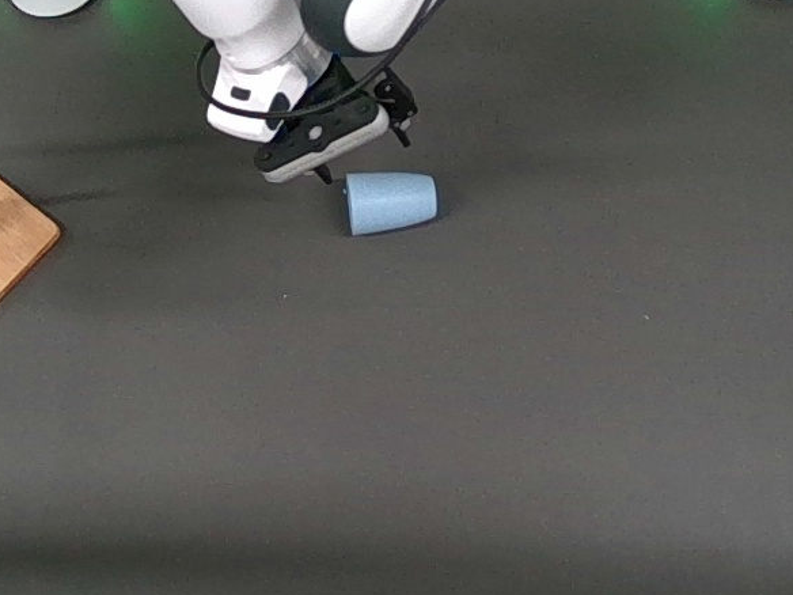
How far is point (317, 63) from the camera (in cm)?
74.4
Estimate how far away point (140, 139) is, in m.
1.192
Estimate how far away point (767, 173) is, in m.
1.132
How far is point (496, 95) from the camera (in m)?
1.191
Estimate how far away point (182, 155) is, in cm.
118.3
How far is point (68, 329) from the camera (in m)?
1.099
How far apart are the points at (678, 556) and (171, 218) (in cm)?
73.5
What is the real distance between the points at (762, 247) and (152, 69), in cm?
84.0
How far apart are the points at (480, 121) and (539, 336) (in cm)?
30.3
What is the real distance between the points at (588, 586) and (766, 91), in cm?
67.7
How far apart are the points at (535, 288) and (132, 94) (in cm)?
60.8
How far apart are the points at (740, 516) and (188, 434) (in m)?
0.639
